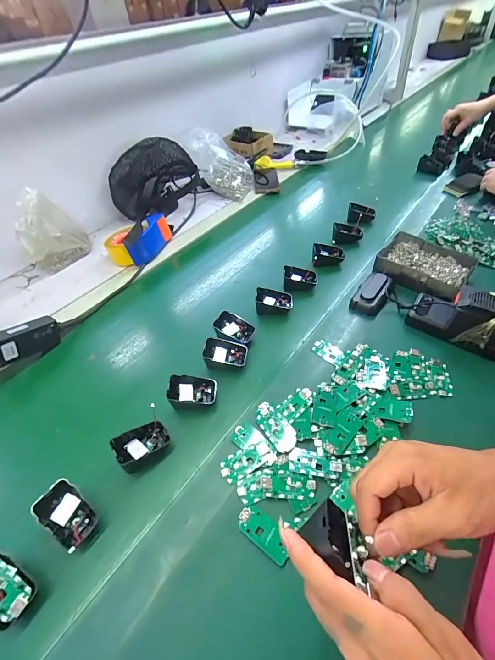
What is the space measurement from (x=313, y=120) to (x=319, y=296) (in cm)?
108.6

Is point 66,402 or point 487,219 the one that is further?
point 487,219

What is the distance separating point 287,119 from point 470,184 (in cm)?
85.4

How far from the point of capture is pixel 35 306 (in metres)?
0.677

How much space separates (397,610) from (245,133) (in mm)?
1309

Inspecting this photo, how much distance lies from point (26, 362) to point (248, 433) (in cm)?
40.7

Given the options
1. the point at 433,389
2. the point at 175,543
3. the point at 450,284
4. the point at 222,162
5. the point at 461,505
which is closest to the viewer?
the point at 461,505

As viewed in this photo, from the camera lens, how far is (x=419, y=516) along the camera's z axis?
23.3 centimetres

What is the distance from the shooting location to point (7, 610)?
32.7 centimetres

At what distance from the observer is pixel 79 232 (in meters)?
0.794

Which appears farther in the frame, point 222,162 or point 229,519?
point 222,162

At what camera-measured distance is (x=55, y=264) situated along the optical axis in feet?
2.517

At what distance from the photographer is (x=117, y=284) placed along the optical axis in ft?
2.303

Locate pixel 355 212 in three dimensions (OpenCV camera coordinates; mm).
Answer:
(272, -297, 793)

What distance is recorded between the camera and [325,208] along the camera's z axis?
1099mm

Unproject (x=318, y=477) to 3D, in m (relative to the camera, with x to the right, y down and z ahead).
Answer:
(0.086, 0.178, 0.396)

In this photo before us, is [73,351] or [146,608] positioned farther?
[73,351]

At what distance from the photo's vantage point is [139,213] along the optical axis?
0.913 m

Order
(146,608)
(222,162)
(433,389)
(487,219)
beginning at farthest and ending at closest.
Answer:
1. (222,162)
2. (487,219)
3. (433,389)
4. (146,608)

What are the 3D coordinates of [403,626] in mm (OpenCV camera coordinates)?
(92, 175, 196)

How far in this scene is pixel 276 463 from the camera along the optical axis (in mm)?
409

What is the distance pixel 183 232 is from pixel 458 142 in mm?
1024

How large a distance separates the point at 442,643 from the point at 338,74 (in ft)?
5.802
